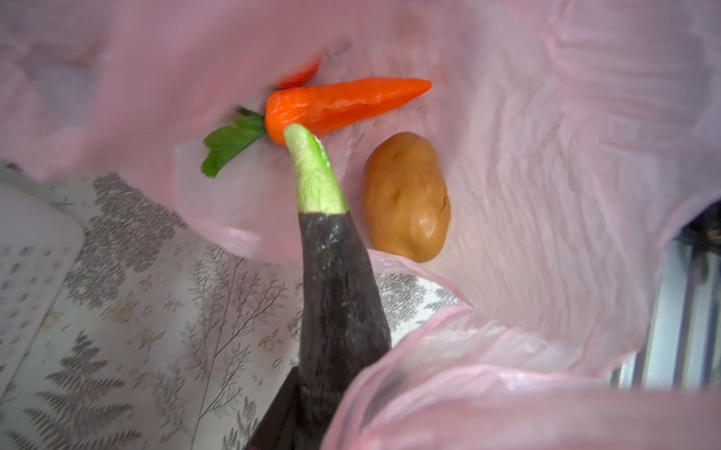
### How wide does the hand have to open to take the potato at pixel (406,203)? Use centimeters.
6.0 centimeters

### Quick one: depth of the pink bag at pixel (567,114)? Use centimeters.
22.5 centimeters

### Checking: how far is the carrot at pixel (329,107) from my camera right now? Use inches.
7.8 inches

